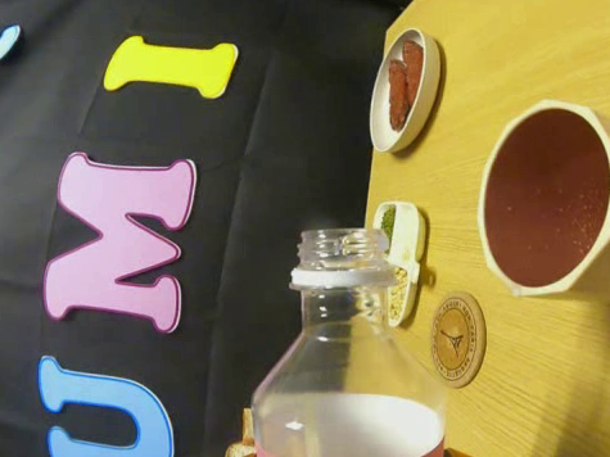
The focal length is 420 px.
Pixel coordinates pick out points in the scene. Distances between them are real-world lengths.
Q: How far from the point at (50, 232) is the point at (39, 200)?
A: 8.9 centimetres
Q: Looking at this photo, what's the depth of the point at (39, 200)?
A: 75.2 centimetres
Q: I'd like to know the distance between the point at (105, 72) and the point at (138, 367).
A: 73.5 centimetres
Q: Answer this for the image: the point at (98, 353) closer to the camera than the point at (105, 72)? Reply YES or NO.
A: YES
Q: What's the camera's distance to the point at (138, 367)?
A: 70.1 centimetres
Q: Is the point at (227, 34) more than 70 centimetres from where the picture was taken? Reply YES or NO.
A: YES
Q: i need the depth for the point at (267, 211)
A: 80.0 centimetres
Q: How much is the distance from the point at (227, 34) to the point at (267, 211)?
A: 52.1 centimetres
